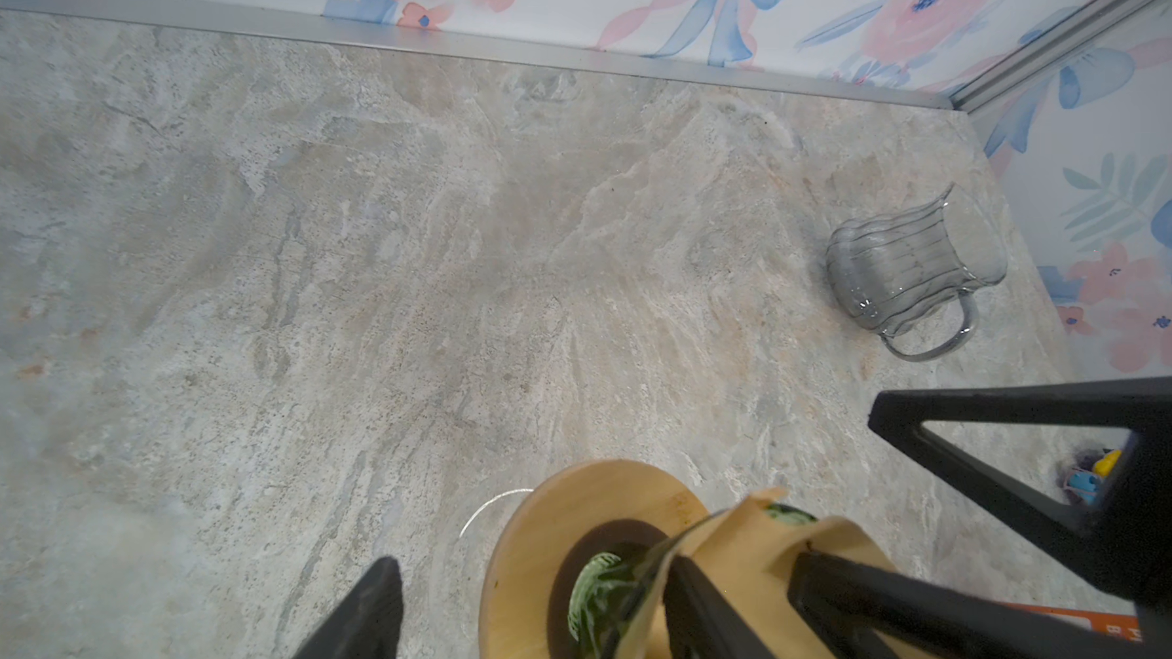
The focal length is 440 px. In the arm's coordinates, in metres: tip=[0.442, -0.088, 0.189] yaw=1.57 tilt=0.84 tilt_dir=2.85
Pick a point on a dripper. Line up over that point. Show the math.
Dripper: at (528, 591)
Where the gripper would land: (440, 522)
Gap right in the image ≈ 0.016 m
Gap up in the image ≈ -0.013 m
Image right, in the arm's axes = (cos(yaw), sin(yaw)) = (cos(1.57), sin(1.57)) = (0.001, 1.000)
Image up, in the arm's axes = (-sin(yaw), cos(yaw)) = (-1.000, 0.001)
Move = gap right × image right + gap up × image up = 0.016 × (0.001, 1.000) + (-0.013) × (-1.000, 0.001) = (0.013, 0.016) m
Goal = tip + move = (0.442, -0.088) + (0.013, 0.016) = (0.455, -0.072) m
Length of the move = √(0.013² + 0.016²) = 0.021 m
Lined up to begin with (within 0.02 m)? 0.021 ≥ 0.02, so no
